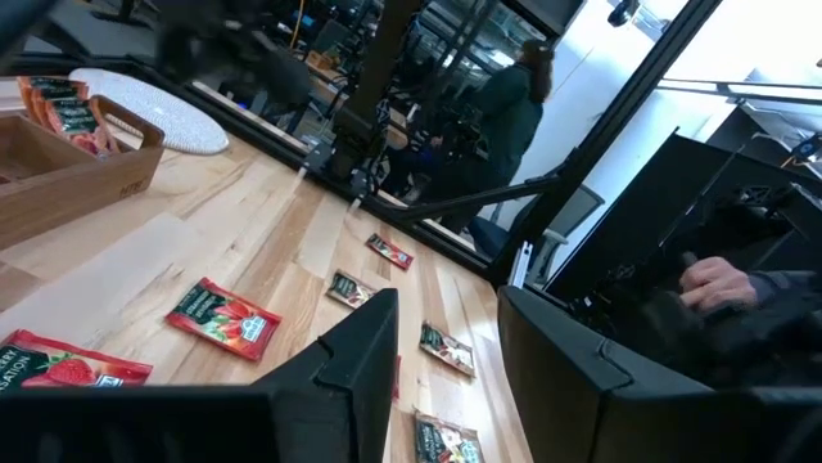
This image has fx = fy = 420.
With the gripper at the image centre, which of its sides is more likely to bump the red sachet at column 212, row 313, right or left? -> Left
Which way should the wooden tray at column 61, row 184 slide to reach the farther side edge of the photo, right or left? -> Right
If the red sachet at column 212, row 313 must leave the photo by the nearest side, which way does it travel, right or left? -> Left
